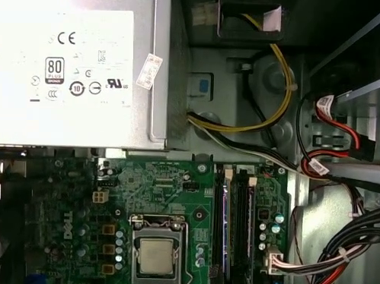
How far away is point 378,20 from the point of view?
16.3 centimetres

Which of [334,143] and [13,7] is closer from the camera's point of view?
[13,7]

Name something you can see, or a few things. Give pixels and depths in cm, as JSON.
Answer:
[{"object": "power supply", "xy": [58, 58], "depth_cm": 14.1}, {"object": "bare processor", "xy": [154, 256], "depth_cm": 26.9}]

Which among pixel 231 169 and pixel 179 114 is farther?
pixel 231 169

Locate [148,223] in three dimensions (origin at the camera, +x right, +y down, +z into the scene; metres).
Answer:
(-0.037, 0.075, 0.273)

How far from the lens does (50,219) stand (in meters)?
0.283

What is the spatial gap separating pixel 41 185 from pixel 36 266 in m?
0.075

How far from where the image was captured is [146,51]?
0.138 meters

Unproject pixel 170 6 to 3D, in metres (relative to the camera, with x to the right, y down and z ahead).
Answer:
(-0.008, -0.061, 0.140)

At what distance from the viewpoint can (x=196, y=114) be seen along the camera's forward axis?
0.264 meters

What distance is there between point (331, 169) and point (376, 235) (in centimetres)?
6.2

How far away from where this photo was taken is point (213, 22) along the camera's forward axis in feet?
0.676

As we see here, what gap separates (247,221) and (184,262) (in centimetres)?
6.9

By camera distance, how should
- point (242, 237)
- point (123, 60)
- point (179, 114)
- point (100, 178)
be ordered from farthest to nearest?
point (100, 178)
point (242, 237)
point (179, 114)
point (123, 60)

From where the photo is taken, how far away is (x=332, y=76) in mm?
230

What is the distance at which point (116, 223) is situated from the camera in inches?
10.94

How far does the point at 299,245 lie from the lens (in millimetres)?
278

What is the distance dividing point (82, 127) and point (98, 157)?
0.152 meters
